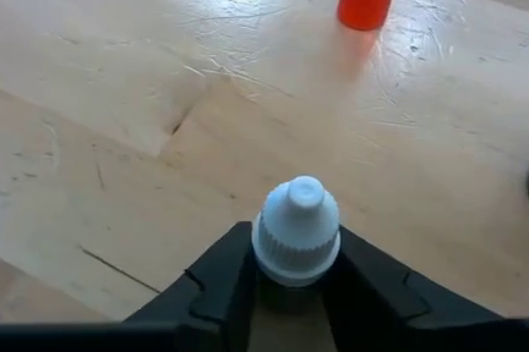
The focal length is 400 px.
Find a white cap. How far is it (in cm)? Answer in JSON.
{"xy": [298, 220], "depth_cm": 8.4}
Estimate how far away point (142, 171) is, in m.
0.118
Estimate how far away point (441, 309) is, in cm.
6.1
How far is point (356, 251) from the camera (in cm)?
8.5
